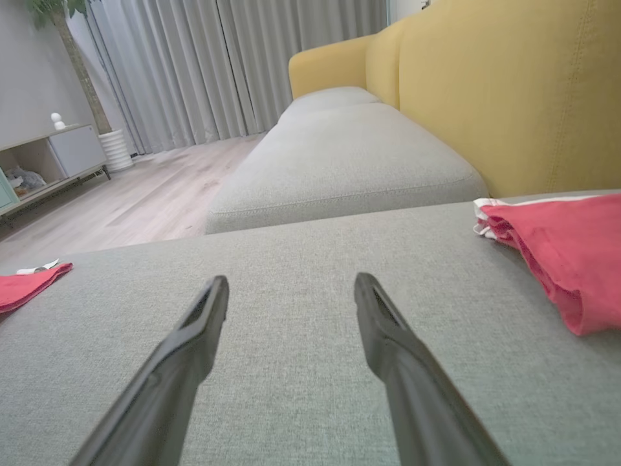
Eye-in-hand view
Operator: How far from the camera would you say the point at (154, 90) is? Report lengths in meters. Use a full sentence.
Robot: As far as I can tell, the point at (154, 90) is 3.486 metres from the camera.
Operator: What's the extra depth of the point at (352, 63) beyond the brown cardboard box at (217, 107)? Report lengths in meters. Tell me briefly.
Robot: I don't see a brown cardboard box.
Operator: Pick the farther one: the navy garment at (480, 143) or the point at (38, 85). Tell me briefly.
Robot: I can't find the navy garment in this picture.
